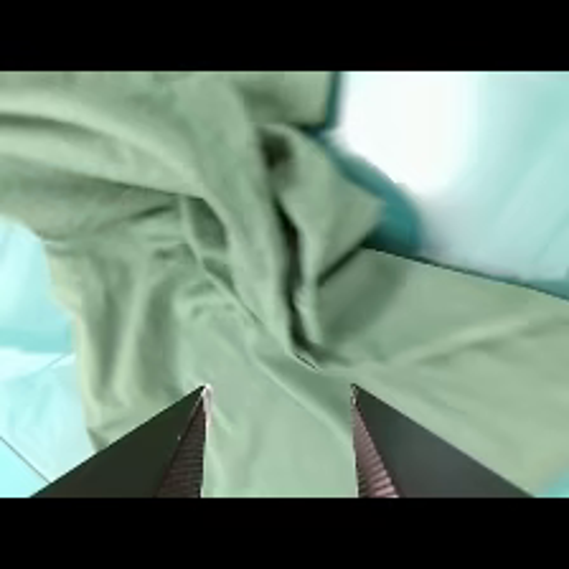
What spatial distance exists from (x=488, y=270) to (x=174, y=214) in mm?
197

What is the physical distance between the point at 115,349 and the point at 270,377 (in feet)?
0.395

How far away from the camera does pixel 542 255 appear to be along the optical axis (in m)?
0.310

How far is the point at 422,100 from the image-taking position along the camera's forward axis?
32.0 cm

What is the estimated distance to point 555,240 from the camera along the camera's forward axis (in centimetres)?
30.6

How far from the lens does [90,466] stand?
4.54 inches

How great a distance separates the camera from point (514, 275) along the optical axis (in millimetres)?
318

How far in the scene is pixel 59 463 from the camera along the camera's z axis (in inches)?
19.88

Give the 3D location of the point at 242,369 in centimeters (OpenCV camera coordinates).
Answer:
(-0.3, 3.7, 40.5)

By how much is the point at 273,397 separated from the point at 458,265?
15.0cm

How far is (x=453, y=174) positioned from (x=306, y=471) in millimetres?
213

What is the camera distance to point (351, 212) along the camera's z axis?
0.326m

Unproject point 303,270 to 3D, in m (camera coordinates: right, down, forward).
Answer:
(0.032, -0.026, 0.330)

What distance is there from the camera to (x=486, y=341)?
33.3 centimetres

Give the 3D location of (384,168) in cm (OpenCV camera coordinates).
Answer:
(8.0, -8.5, 33.6)

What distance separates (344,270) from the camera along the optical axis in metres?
0.348

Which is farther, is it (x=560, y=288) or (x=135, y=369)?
(x=135, y=369)

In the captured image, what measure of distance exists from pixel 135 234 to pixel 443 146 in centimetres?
20.6

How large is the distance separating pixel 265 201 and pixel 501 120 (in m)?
0.130
